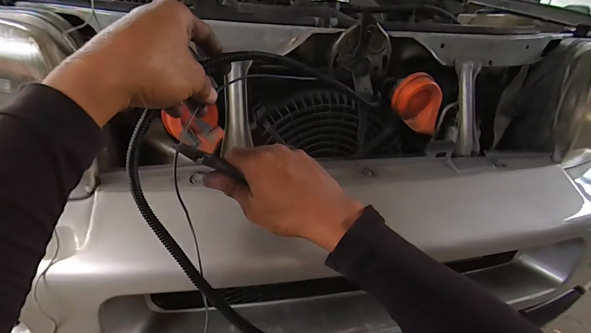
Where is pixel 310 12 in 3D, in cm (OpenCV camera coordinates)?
(2.4, -25.3, 51.0)

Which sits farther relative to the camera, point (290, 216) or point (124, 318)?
point (124, 318)

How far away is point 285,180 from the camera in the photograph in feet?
0.893

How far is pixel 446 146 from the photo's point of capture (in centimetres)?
53.4

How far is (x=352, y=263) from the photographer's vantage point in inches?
9.98

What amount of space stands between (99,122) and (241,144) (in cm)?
25.5

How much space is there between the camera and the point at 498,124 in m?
0.609

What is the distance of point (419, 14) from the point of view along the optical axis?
27.10 inches

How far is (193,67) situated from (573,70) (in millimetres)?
659

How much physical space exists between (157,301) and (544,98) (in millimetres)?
768

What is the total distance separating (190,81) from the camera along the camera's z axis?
24.4cm

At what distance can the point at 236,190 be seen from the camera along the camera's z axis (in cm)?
30.3

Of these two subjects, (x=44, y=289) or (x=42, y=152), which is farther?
(x=44, y=289)

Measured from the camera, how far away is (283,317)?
47.6 cm

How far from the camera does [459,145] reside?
0.540 meters

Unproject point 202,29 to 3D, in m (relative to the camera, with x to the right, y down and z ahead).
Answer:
(-0.084, -0.124, 0.283)

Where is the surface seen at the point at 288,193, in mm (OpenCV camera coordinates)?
(-6, 23, 270)

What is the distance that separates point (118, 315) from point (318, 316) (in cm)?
28.2

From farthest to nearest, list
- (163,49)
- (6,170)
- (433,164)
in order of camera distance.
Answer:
(433,164), (163,49), (6,170)

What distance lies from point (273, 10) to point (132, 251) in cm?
41.1

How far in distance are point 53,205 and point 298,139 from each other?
346 millimetres

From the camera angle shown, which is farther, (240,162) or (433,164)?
(433,164)

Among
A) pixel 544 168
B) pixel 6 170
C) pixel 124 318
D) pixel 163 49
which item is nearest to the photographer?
pixel 6 170
